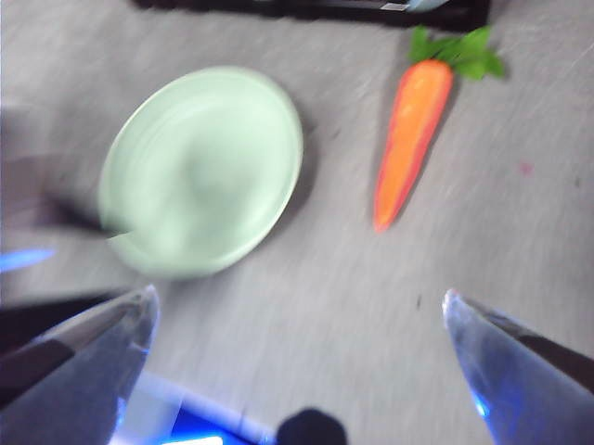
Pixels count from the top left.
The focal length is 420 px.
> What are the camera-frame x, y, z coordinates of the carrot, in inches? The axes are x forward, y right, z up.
(13.3, 3.5, 2.6)
